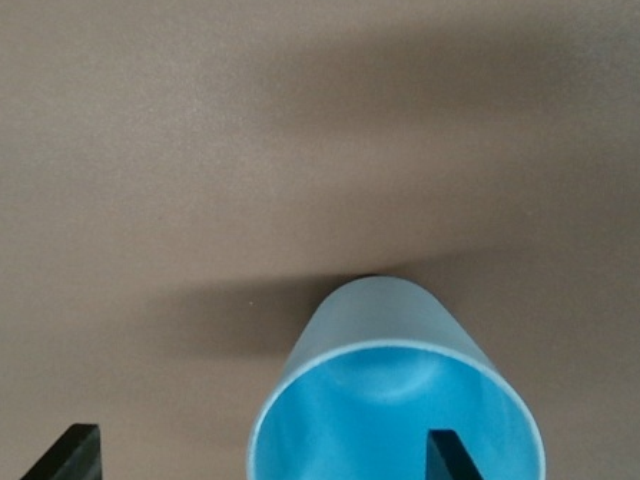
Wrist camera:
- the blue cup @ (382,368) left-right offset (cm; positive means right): 4
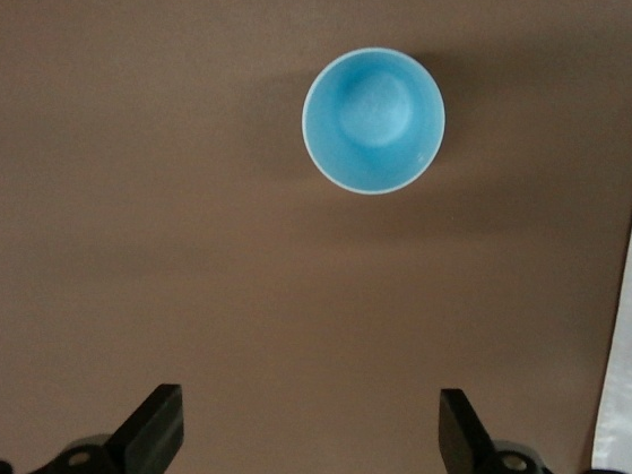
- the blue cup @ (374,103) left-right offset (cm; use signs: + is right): 3
